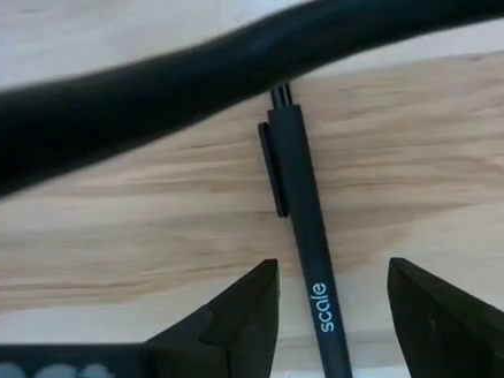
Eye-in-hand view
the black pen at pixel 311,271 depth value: 0.12 m
